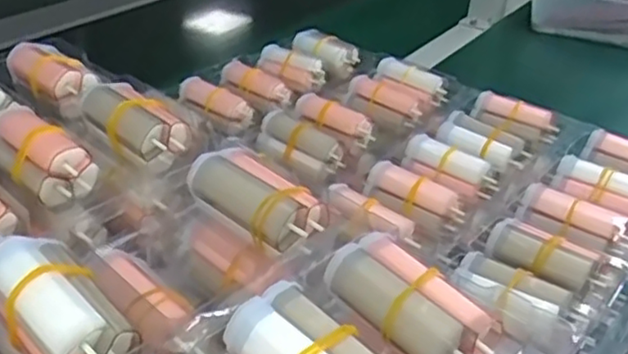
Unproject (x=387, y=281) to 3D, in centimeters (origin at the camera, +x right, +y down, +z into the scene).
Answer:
(2.9, 4.1, 25.4)

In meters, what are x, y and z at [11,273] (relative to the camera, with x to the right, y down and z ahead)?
(-0.114, 0.036, 0.241)

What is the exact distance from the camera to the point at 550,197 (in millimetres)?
433

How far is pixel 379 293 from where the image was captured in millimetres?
251

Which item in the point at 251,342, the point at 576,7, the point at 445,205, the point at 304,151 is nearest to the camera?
the point at 251,342

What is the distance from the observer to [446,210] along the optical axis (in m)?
0.423

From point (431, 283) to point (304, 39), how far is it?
42.7 centimetres

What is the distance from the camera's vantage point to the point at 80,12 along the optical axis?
106.7 centimetres

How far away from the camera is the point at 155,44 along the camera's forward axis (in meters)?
1.755

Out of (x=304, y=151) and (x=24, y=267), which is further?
(x=304, y=151)

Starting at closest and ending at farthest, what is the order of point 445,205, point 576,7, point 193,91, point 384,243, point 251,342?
point 251,342
point 384,243
point 445,205
point 193,91
point 576,7

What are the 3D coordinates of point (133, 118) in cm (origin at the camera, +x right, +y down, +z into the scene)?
(-9.8, -3.2, 35.0)

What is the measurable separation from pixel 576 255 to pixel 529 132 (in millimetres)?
168

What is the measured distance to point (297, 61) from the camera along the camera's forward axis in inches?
23.17

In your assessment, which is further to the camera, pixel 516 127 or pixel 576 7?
pixel 576 7

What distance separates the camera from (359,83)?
55.8cm

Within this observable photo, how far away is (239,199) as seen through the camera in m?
0.300

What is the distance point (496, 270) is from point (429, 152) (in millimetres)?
133

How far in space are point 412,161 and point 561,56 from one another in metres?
0.543

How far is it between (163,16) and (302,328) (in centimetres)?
160.9

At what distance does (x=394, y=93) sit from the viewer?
1.812ft

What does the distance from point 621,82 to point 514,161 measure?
550 millimetres

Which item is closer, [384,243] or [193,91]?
[384,243]
